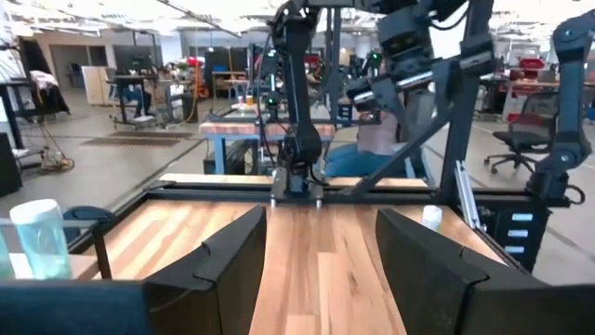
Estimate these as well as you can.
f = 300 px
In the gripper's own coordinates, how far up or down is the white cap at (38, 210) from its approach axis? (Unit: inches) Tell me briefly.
It's 1.8 inches down in the gripper's frame.
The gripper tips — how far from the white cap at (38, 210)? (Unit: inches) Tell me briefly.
8.9 inches in a straight line.
